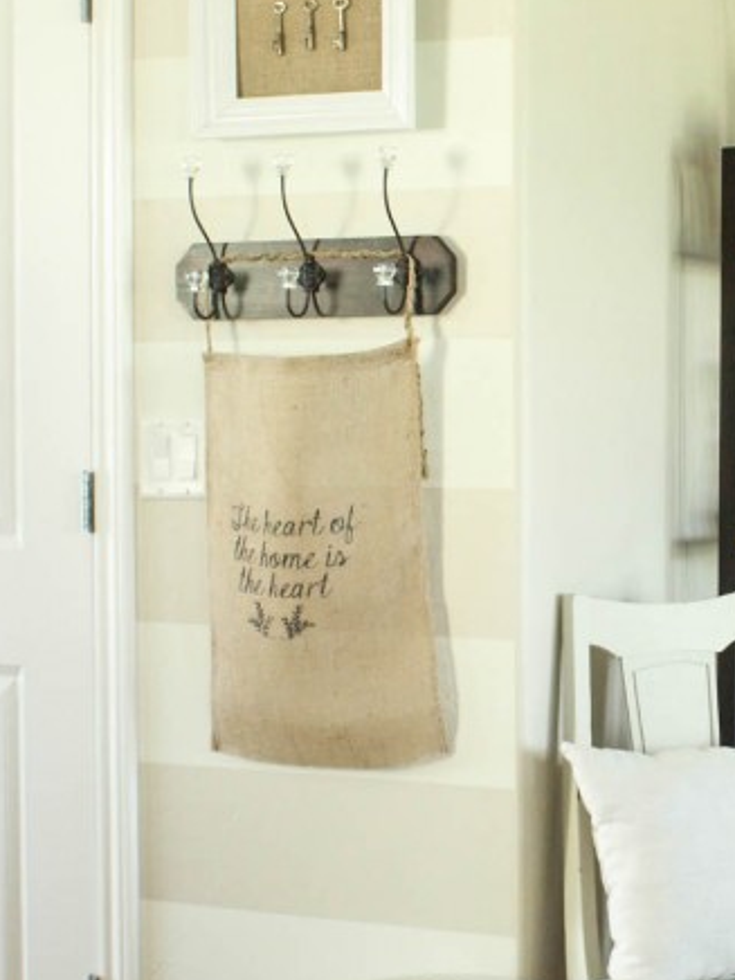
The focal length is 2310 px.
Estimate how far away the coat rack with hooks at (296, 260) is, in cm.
314.6
